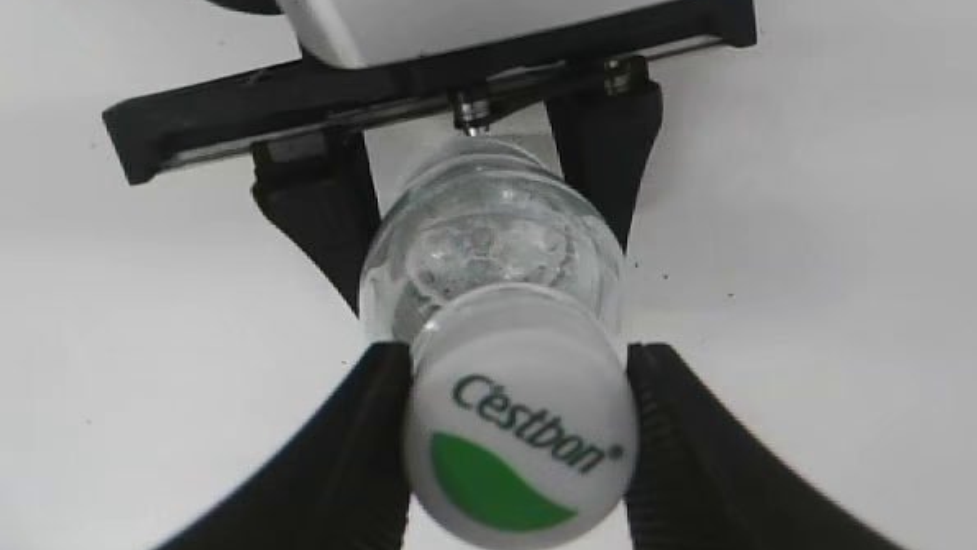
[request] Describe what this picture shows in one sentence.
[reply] A clear plastic bottle with a white Cestbon cap is held between black gripper fingers, with another black gripper and a white surface behind it.
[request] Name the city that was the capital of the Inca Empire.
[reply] Cusco was the capital of the Inca Empire.
[request] How far are the gripper fingertips from the cap at (519,435) (millimetres)? Answer in JSON.
[reply] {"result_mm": 18}
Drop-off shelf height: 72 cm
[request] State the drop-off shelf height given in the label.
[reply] 72 cm
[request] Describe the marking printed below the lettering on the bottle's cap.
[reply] It is a solid green shape with a curved, wavy upper edge.
